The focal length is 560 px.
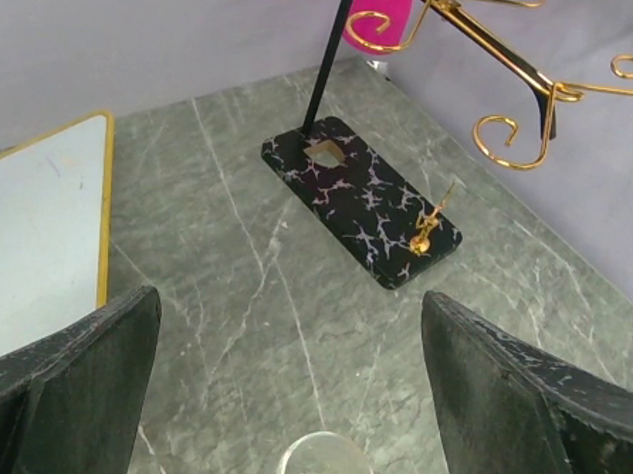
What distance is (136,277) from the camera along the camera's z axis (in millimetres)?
584

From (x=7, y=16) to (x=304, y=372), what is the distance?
467 millimetres

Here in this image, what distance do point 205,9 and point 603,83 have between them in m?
0.509

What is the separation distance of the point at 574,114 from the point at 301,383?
513 millimetres

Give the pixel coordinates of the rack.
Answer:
(467, 37)

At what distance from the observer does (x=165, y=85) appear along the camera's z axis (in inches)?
29.15

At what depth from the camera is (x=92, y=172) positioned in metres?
0.490

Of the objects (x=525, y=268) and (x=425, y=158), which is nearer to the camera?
(x=525, y=268)

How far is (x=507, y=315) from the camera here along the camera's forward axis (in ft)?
2.203

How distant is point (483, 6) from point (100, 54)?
52.8 centimetres

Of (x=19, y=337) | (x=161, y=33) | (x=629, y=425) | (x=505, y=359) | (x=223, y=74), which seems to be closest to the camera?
(x=629, y=425)

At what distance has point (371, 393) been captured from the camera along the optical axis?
1.854 feet

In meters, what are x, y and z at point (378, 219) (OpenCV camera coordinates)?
(0.076, -0.022, 0.694)

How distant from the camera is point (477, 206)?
0.784 meters

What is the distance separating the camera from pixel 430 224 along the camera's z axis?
27.36 inches

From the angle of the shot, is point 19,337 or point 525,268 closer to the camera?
point 19,337

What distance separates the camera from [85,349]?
0.332 ft

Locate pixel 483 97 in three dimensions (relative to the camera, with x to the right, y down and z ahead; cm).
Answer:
(25.2, -21.2, 85.0)
